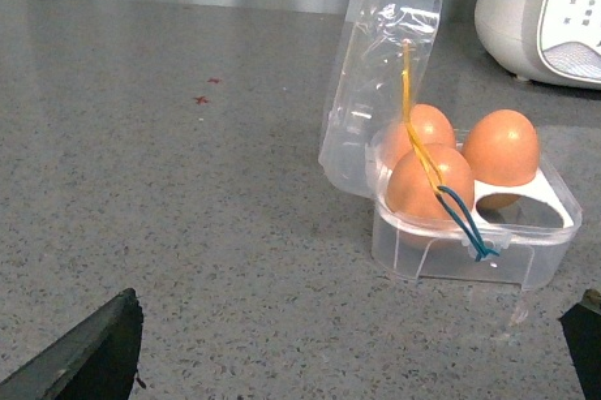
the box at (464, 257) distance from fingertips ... 15.7 cm
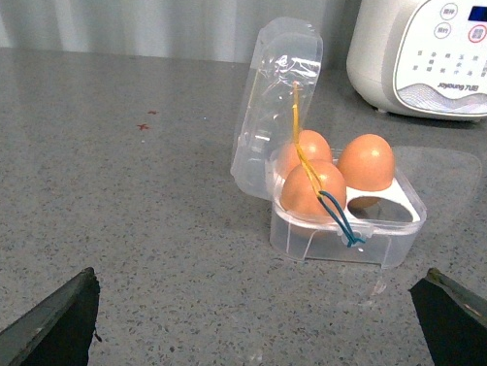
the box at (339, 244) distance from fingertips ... 15.7 cm
